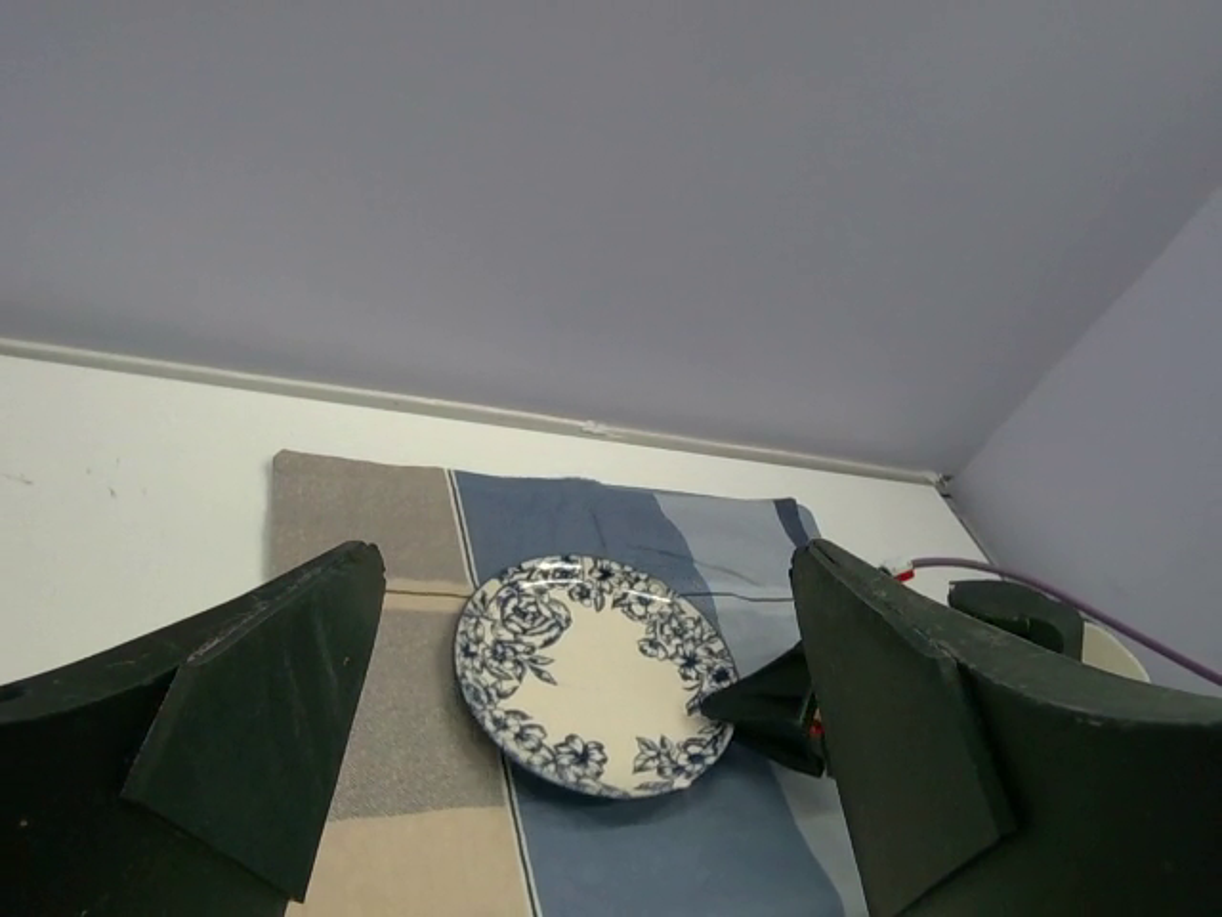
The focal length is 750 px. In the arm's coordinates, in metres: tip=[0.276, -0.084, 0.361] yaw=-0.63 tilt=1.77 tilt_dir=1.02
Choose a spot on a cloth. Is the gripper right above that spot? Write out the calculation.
Cloth: at (440, 830)
Going straight down, the gripper lands: below the image
Offset right in the image ≈ 0.028 m
Offset up in the image ≈ 0.102 m
Image right, in the arm's axes = (cos(yaw), sin(yaw)) = (cos(-0.63), sin(-0.63)) = (0.808, -0.589)
Image up, in the arm's axes = (-sin(yaw), cos(yaw)) = (0.589, 0.808)
Move = offset right * image right + offset up * image up = 0.028 * (0.808, -0.589) + 0.102 * (0.589, 0.808) = (0.083, 0.066) m
New position = tip + move = (0.276, -0.084) + (0.083, 0.066) = (0.359, -0.018) m
Distance to move = sqrt(0.083^2 + 0.066^2) = 0.106 m
Lined up (within 0.02 m)? 0.106 >= 0.02, so no
